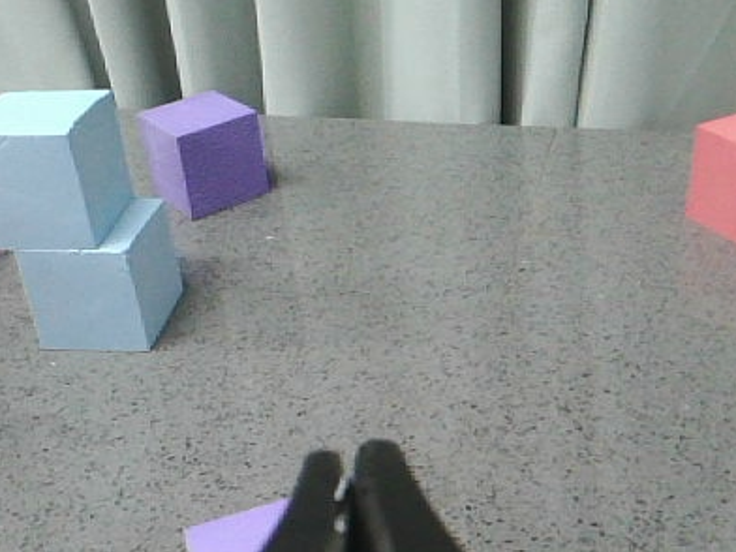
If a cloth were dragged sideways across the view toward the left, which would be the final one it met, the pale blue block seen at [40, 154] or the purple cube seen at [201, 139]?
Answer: the pale blue block
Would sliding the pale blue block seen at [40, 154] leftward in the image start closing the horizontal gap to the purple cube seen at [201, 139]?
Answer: no
